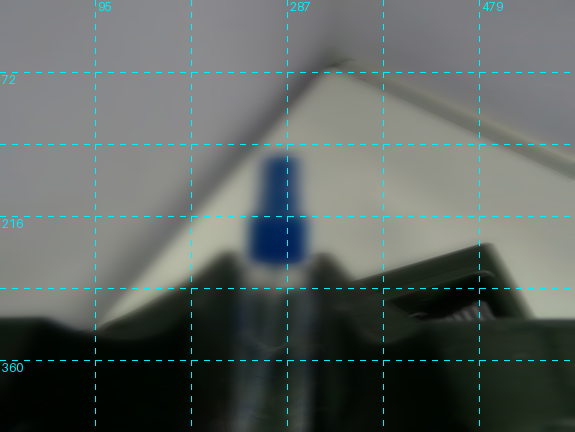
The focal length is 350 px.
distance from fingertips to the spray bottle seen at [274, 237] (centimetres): 3
